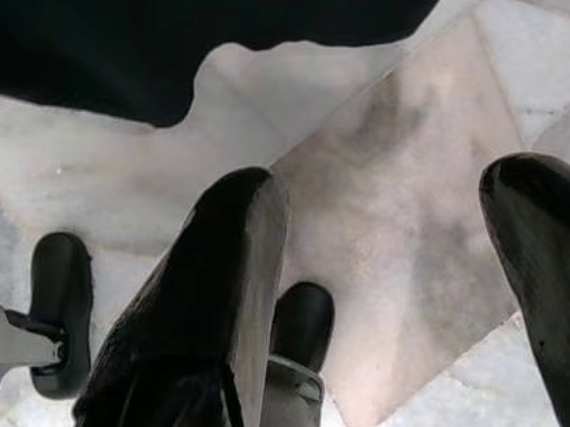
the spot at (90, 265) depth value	0.67 metres
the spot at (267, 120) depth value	0.67 metres
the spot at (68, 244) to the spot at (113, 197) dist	0.08 metres
